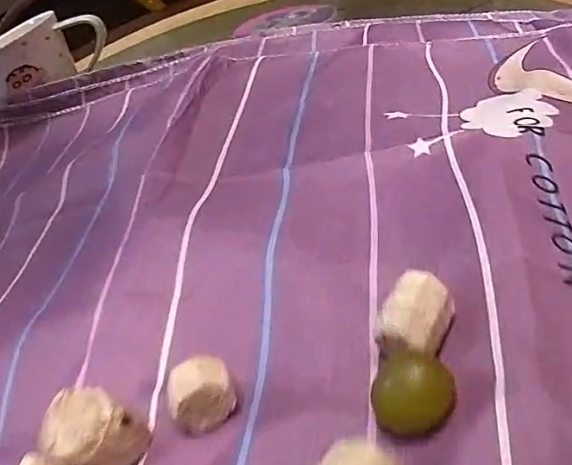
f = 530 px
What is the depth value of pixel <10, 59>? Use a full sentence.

Pixel <10, 59> has a depth from the camera of 414 mm.

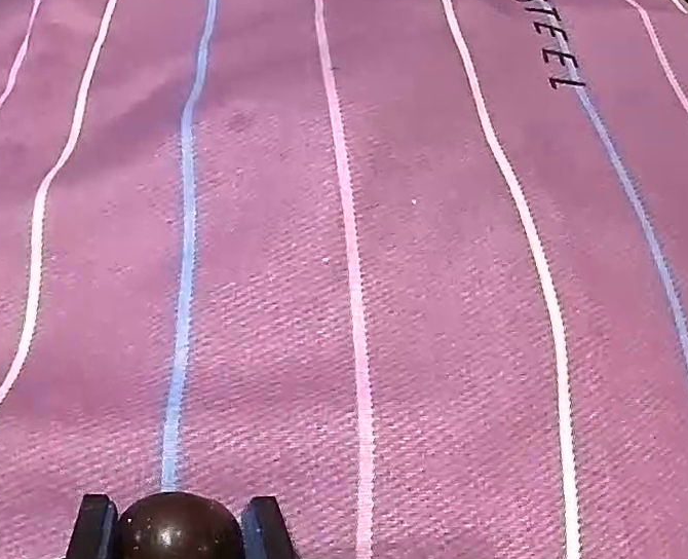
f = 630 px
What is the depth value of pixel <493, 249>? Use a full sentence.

Pixel <493, 249> has a depth from the camera of 162 mm.

